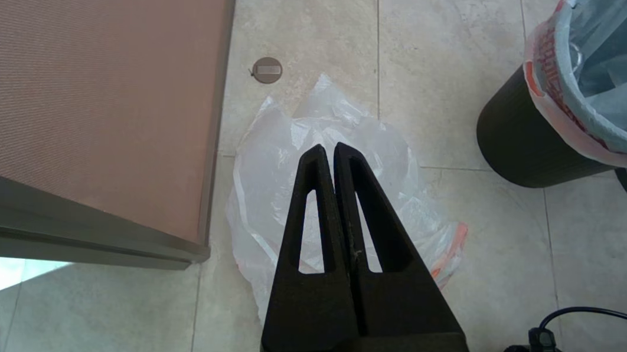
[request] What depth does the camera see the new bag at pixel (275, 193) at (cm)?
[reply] about 52.3 centimetres
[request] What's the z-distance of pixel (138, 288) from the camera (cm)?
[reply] about 63.5 centimetres
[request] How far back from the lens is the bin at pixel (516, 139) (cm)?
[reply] about 65.5 centimetres
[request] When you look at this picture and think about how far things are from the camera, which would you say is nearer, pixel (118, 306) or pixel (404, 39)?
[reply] pixel (118, 306)
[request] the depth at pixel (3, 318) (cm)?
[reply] about 60.9 centimetres
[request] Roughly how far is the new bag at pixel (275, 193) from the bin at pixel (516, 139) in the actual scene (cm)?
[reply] about 41.9 centimetres
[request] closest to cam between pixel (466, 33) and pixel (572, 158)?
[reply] pixel (572, 158)
